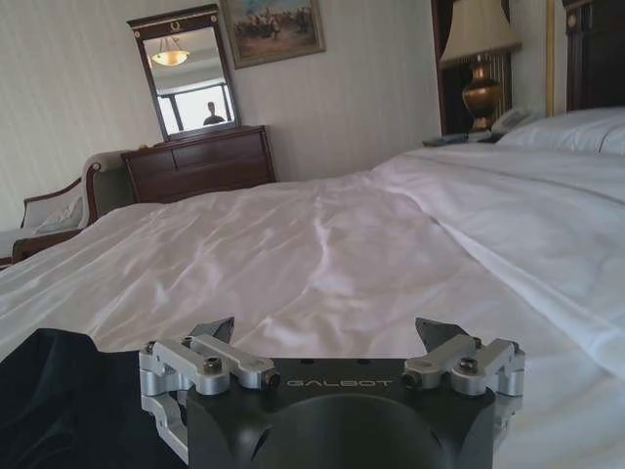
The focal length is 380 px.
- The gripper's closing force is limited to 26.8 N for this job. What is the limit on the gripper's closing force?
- 26.8 N
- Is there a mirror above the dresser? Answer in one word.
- Yes
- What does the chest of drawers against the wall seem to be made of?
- It seems to be made of dark reddish-brown wood.
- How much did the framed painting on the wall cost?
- The photo can't show what the painting cost, so I can't tell.
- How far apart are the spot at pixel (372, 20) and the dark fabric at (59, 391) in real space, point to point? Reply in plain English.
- Between the spot at pixel (372, 20) and the dark fabric at (59, 391), the distance is 3.56 metres.
